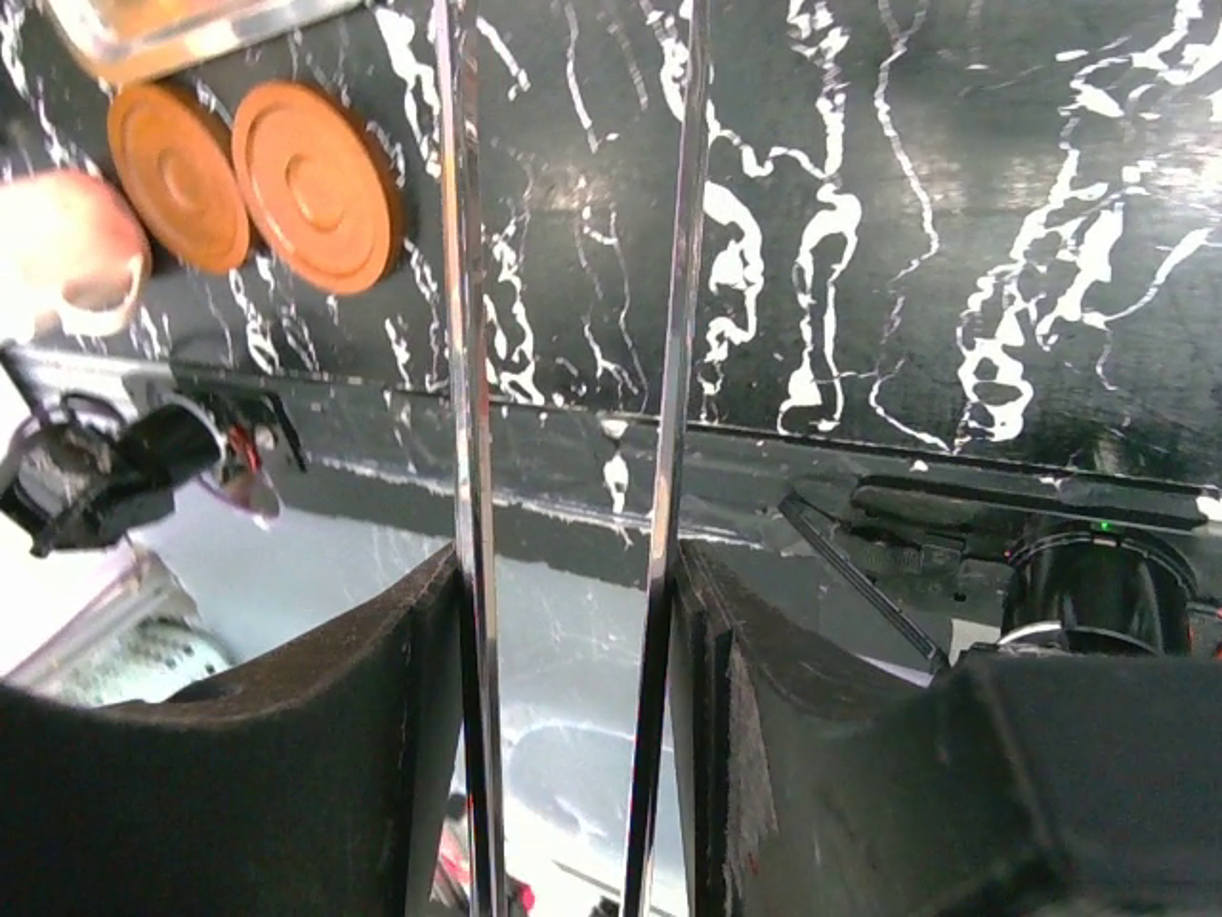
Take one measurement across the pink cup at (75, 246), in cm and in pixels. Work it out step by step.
True size: about 10.7 cm
Endpoints: (75, 169), (75, 335)
Apparent size = 335 - 169 = 166 px
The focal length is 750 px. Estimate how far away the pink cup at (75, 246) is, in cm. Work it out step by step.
Depth = focal length * true size / apparent size = 750 * 10.7 / 166 = 48.3 cm
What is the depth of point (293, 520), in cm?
63.4
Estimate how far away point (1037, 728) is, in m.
0.032
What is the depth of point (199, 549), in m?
0.773
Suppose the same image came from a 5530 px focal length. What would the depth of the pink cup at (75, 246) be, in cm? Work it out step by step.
Depth = focal length * true size / apparent size = 5530 * 10.7 / 166 = 356.5 cm
